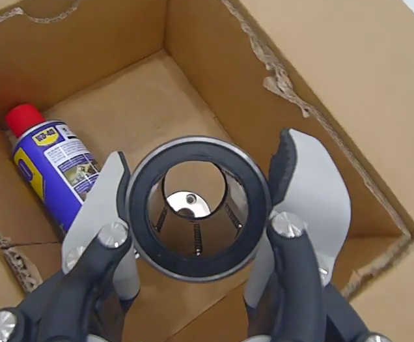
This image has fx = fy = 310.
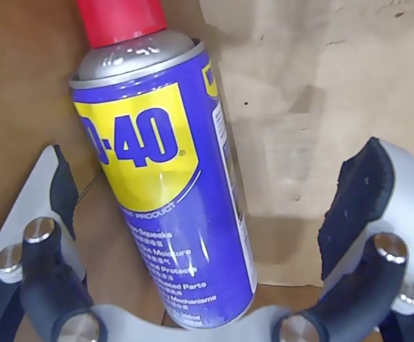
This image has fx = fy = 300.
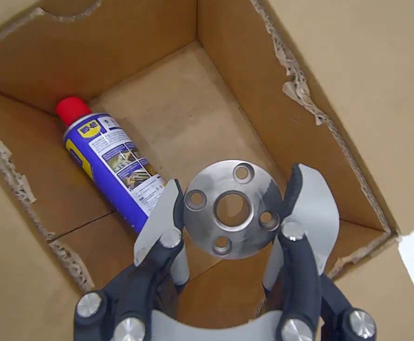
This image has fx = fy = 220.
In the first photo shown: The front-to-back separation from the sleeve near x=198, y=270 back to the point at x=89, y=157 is 20.1 cm.
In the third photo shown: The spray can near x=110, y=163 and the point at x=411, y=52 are 30.2 cm apart.
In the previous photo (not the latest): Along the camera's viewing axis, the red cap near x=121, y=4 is 10.3 cm out.
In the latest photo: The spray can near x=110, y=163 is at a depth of 24.9 cm.
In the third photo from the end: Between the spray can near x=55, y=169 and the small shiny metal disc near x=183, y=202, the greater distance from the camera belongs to the small shiny metal disc.
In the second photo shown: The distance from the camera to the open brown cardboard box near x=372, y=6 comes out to 12.8 cm.
